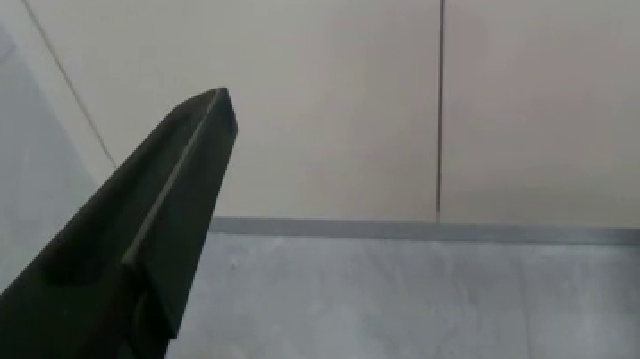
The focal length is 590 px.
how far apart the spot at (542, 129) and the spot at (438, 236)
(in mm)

The distance is about 319mm.

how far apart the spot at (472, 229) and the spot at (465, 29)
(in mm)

The distance is about 413mm.

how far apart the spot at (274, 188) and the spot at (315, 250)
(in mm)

The distance is about 192mm.

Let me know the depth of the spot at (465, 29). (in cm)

Roughly 52.2cm.

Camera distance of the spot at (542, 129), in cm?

Around 60.4cm.

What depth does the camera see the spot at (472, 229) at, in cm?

It's 86.1cm away.

